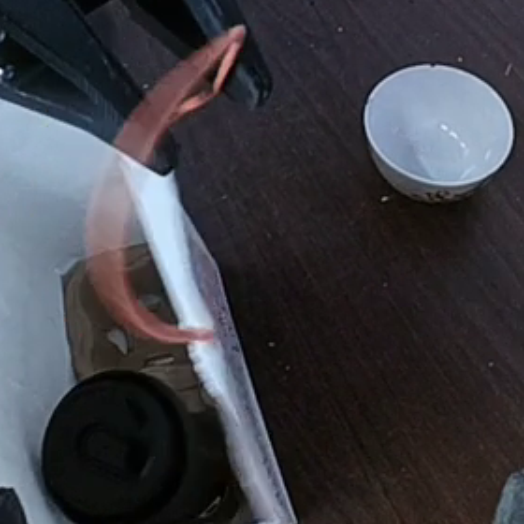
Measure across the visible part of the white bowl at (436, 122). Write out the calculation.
Real span: about 11.6 cm
Opposite edges: (365, 133), (513, 133)
Span in pixels = 513 - 365 = 148 px
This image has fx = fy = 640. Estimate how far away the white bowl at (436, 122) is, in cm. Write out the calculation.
Distance = focal length * real span / span in pixels = 640 * 11.6 / 148 = 50.2 cm
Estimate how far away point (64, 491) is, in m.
0.28
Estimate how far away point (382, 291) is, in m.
0.47
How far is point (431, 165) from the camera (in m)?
0.51
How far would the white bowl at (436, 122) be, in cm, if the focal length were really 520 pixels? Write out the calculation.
Distance = focal length * real span / span in pixels = 520 * 11.6 / 148 = 40.8 cm
